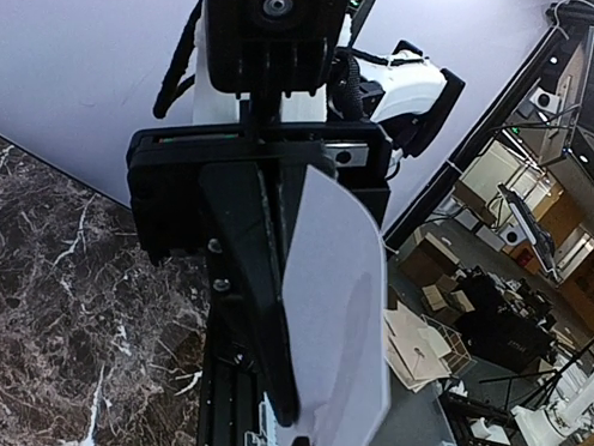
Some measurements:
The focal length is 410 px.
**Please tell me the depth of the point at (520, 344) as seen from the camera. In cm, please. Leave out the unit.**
320.5

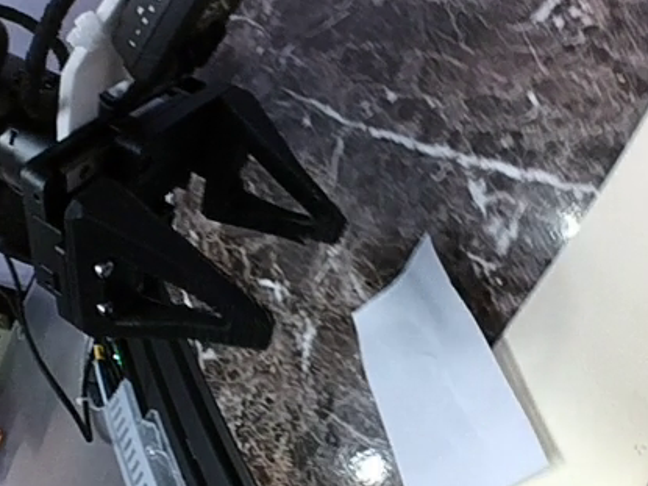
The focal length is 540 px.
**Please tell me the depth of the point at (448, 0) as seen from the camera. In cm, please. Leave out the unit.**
30.7

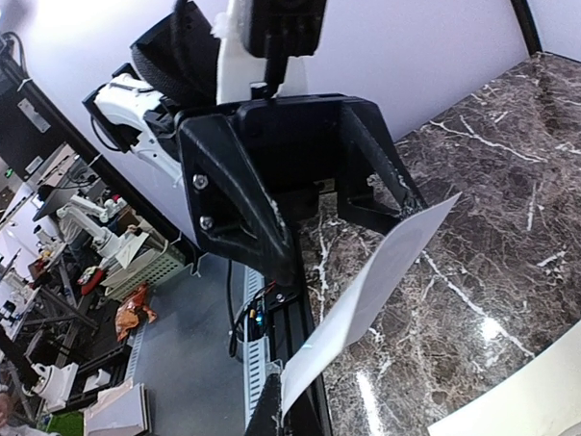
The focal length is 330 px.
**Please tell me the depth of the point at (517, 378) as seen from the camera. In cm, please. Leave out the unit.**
24.4

